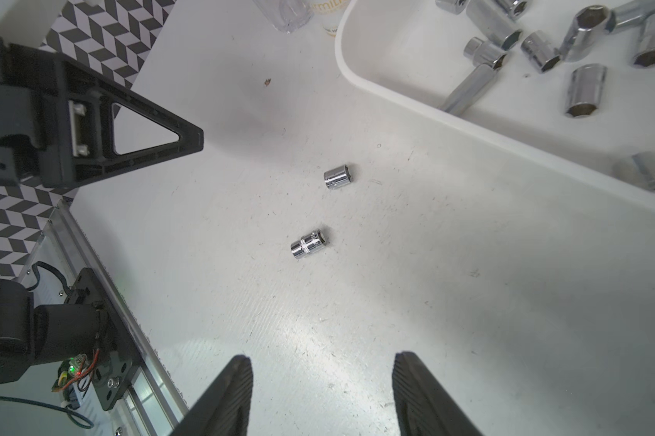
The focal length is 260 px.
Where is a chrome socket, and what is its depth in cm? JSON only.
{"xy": [589, 76], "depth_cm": 16.7}
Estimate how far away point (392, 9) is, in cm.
22.4
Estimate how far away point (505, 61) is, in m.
0.195
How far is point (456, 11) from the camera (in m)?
0.220
